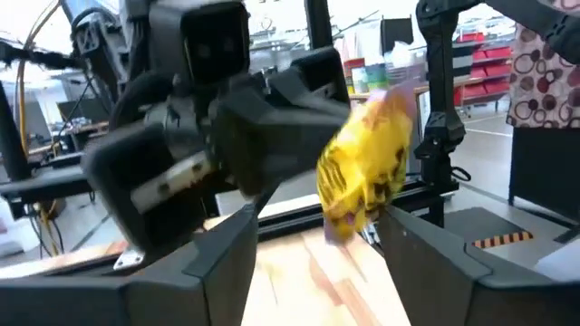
How far vertically does the packet at (367, 167) sit from the gripper's forward line, in the gripper's own frame, in centimetres? Aligning the fingers with the packet at (367, 167), as seen in the wrist camera, takes a vertical move of 1.9 centimetres up.
Which way should I jog the tool to line it up with the packet at (367, 167), left or right? In this image, the packet at (367, 167) sits on the gripper's right.
